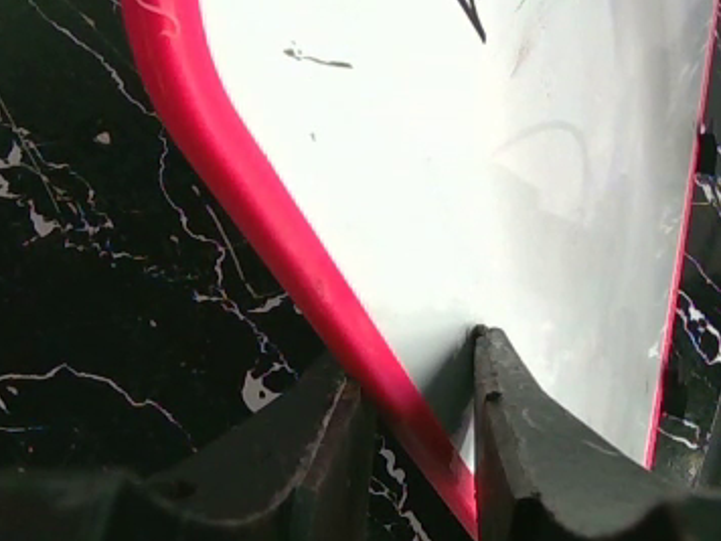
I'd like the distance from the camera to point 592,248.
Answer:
22.8 cm
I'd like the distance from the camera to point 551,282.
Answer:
19.5 cm
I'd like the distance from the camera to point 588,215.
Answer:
22.1 cm
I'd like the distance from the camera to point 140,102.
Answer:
27.3 cm
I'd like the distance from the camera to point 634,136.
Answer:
27.0 cm
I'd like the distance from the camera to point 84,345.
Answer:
23.7 cm
